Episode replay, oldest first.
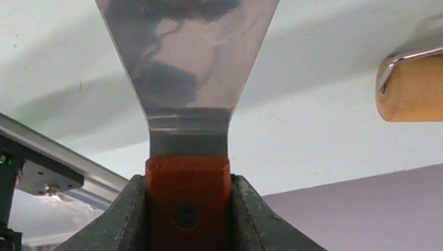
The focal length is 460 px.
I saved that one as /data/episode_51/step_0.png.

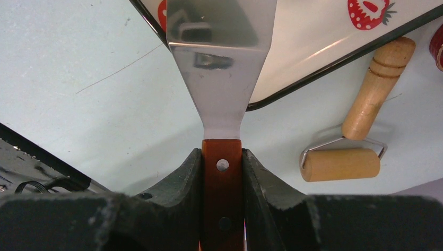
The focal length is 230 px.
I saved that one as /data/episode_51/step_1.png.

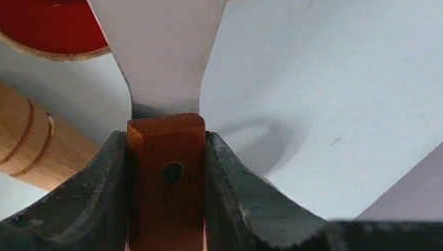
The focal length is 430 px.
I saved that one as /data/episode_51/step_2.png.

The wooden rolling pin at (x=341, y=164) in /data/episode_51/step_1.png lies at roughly 0.290 m from the camera.
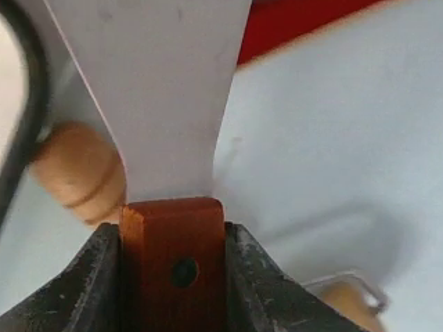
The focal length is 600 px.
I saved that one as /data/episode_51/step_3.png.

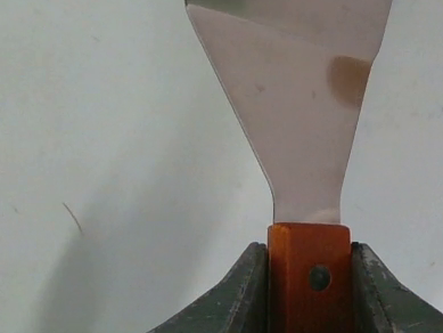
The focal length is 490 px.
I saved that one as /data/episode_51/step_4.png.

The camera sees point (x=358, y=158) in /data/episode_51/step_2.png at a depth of 0.307 m.
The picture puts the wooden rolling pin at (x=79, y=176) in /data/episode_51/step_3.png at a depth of 0.214 m.
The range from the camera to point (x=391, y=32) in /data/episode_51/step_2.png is 0.220 m.
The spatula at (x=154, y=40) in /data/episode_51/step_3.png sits 0.126 m from the camera.
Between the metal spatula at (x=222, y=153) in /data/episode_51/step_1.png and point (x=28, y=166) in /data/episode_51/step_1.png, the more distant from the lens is point (x=28, y=166) in /data/episode_51/step_1.png.
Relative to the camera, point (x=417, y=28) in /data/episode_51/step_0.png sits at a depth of 0.271 m.
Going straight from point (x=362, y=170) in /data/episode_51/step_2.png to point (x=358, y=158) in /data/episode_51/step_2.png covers 0.022 m.
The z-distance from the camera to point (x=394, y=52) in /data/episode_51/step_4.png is 0.191 m.
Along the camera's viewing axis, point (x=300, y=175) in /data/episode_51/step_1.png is 0.348 m out.
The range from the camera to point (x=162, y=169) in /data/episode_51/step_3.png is 0.128 m.
